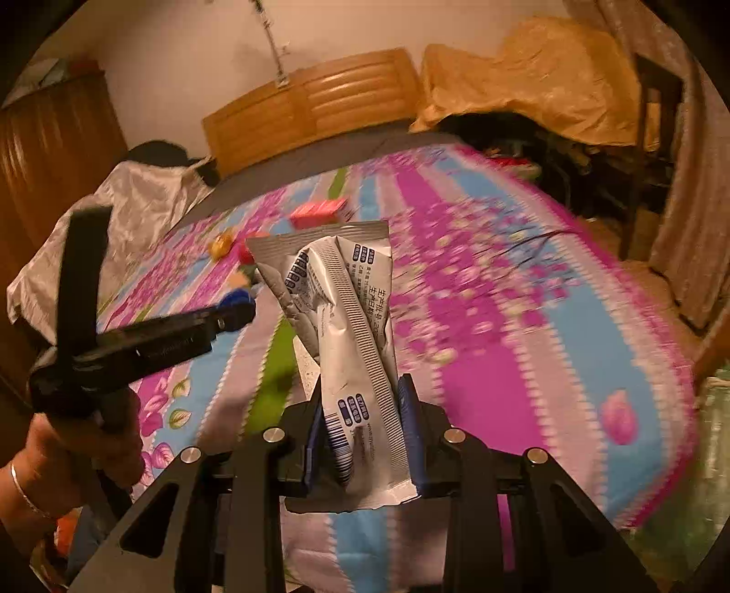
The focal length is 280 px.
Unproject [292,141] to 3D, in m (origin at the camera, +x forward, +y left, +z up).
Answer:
(1.571, 0.470, 1.128)

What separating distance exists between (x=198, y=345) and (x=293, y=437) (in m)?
0.092

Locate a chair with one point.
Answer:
(656, 150)

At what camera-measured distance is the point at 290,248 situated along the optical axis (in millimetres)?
112

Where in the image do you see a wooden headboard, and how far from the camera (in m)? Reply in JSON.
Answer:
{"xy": [315, 110], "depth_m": 1.442}

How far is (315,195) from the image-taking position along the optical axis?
0.731m

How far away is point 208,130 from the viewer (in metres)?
1.492

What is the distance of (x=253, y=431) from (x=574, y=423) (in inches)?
10.76

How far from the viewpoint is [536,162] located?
3.335 feet

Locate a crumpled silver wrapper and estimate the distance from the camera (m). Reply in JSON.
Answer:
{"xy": [346, 329], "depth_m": 0.098}

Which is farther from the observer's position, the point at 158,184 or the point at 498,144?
the point at 158,184

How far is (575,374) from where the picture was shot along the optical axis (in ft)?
0.590

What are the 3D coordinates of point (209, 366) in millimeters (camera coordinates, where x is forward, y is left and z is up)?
(320, 200, -71)

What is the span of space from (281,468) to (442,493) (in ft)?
0.145

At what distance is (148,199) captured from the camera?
124.8 cm

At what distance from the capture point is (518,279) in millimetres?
277

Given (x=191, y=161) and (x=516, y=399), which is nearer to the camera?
(x=516, y=399)

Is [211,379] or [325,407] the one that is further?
[211,379]

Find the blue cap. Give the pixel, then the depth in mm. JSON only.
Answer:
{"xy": [235, 300], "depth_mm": 199}

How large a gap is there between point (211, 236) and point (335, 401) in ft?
2.804

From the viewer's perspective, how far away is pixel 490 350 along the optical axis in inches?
9.01
